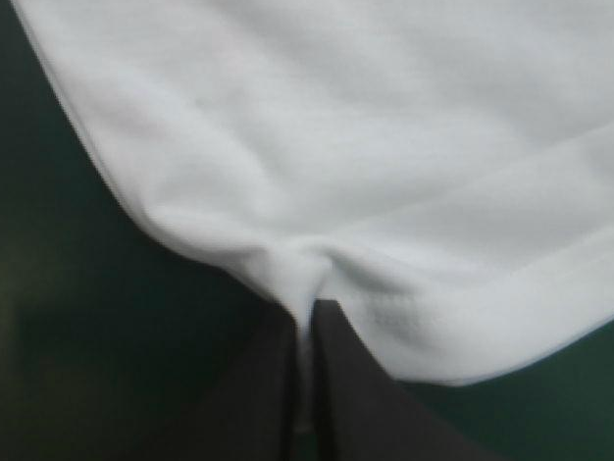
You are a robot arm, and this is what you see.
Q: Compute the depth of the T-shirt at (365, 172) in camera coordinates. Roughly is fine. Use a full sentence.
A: From where the picture was taken, the T-shirt at (365, 172) is about 11 centimetres away.
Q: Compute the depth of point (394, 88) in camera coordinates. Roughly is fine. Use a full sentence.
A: From where the picture was taken, point (394, 88) is about 11 centimetres away.
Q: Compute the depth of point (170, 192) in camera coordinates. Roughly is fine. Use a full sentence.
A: From where the picture was taken, point (170, 192) is about 10 centimetres away.
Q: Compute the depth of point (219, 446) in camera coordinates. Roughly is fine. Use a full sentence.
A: From where the picture was taken, point (219, 446) is about 6 centimetres away.
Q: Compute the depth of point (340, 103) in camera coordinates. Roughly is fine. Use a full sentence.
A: From where the picture was taken, point (340, 103) is about 11 centimetres away.
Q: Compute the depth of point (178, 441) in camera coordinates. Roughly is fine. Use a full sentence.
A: From where the picture was taken, point (178, 441) is about 6 centimetres away.
